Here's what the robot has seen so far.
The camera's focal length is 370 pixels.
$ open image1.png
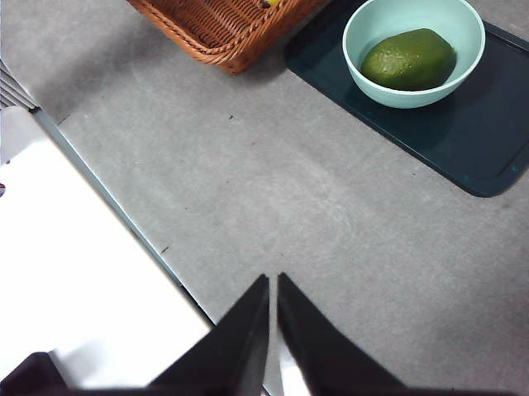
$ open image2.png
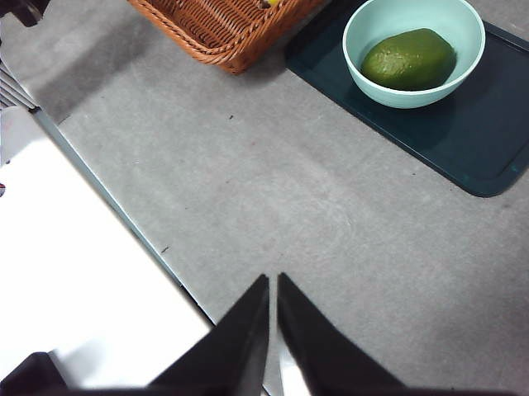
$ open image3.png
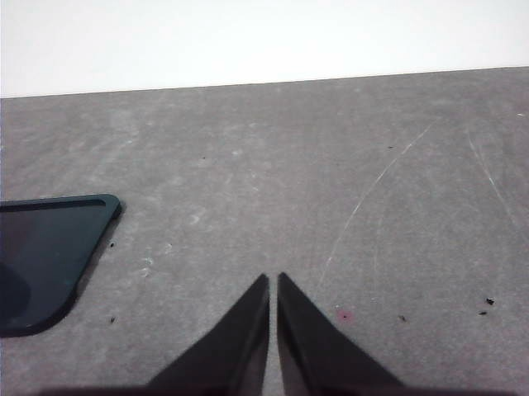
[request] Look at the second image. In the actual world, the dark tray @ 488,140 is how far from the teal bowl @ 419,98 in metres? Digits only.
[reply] 0.079
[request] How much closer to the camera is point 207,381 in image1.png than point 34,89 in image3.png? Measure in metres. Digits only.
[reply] 0.607
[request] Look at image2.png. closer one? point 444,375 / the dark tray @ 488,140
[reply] point 444,375
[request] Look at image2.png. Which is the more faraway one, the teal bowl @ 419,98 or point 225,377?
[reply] teal bowl @ 419,98
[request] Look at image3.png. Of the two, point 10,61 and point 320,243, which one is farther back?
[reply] point 10,61
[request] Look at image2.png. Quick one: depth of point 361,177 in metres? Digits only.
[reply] 0.355
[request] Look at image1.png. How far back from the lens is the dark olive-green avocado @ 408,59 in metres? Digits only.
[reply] 0.327
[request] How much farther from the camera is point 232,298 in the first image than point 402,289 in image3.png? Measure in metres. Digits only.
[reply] 0.075
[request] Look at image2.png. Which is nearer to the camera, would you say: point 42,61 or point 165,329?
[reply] point 165,329
